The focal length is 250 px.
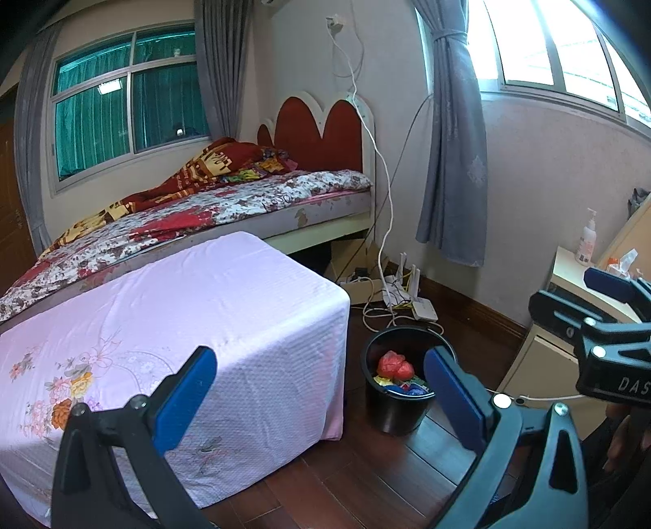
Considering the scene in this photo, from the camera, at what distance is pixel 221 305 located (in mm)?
446

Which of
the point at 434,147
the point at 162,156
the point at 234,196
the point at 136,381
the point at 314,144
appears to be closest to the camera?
the point at 136,381

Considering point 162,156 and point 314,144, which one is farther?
point 162,156

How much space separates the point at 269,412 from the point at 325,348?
0.532 feet

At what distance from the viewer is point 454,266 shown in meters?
1.02

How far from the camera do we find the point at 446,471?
0.45m

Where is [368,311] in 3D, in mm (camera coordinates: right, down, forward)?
(228, 152, 1102)

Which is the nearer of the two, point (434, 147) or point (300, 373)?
point (300, 373)

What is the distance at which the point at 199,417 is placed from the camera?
12.66 inches

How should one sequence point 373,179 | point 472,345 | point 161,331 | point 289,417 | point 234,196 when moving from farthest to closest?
point 373,179 → point 234,196 → point 472,345 → point 289,417 → point 161,331

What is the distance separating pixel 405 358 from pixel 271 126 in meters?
2.00

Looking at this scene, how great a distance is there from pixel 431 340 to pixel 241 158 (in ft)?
5.09

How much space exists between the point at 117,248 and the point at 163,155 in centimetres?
159.3

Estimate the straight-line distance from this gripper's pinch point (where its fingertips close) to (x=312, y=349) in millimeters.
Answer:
305

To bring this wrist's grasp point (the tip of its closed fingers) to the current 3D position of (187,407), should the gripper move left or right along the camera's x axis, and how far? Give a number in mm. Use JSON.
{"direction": "left", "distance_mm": 52}

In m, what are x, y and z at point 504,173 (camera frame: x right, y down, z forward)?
(0.691, -0.384, 0.673)

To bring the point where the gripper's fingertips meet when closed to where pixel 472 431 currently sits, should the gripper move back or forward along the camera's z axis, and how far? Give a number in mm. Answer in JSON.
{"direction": "back", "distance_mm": 69}

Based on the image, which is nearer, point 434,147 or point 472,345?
point 434,147

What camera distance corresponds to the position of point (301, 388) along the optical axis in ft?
1.43

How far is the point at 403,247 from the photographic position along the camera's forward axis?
4.057ft

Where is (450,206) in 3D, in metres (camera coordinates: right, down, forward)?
(0.468, -0.253, 0.770)

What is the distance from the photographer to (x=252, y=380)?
1.191 feet

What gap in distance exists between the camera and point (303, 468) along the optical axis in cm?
51.8

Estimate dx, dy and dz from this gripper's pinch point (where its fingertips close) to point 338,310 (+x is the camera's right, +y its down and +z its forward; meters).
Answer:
(0.036, 0.024, 0.302)

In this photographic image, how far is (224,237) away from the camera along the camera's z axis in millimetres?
788

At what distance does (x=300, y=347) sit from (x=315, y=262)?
993 millimetres

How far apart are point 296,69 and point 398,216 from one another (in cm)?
133.9
